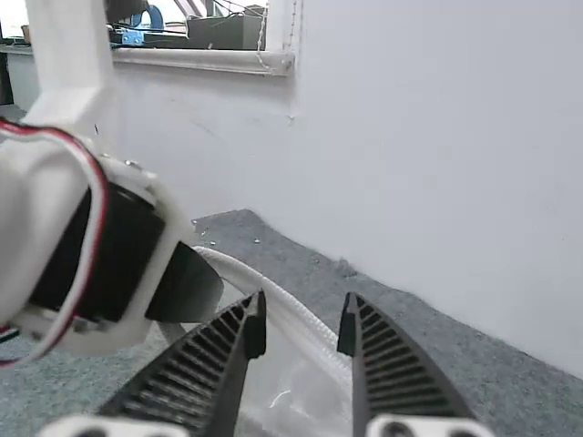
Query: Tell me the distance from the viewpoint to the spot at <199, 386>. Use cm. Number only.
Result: 9
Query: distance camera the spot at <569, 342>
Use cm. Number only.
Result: 41
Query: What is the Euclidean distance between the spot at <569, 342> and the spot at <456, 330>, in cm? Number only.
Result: 11
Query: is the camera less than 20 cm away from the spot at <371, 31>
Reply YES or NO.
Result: NO
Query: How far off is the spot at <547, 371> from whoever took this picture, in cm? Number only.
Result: 38
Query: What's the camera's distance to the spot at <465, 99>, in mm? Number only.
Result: 439
